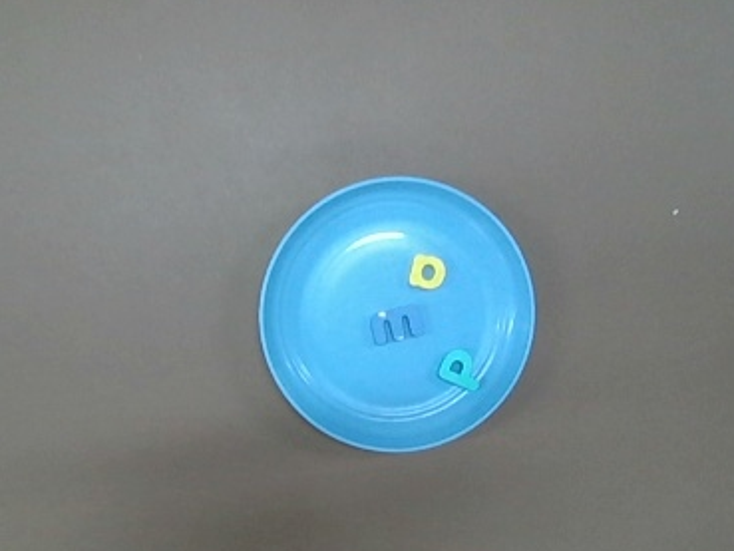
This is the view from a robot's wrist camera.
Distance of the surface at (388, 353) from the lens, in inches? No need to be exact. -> around 22 inches
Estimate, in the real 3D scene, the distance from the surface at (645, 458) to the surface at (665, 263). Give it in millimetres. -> around 149 millimetres
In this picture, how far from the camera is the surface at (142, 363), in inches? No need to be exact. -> around 22 inches
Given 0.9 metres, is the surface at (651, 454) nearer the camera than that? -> yes
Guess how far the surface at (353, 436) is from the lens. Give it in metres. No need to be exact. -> around 0.56 metres
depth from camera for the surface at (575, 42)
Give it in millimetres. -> around 590 millimetres
